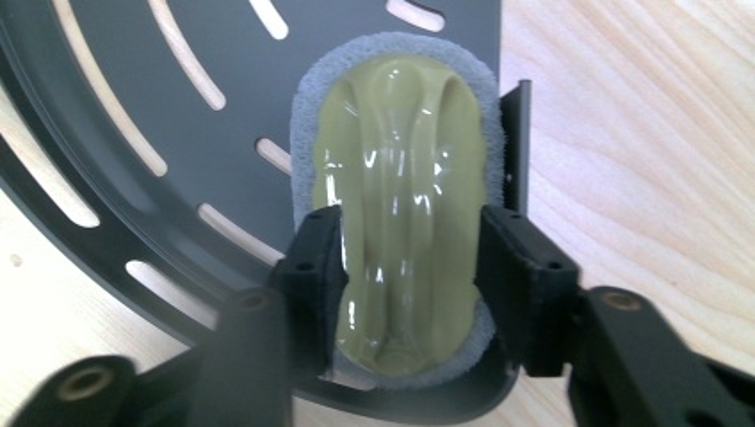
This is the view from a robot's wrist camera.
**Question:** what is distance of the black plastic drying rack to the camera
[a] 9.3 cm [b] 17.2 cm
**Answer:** b

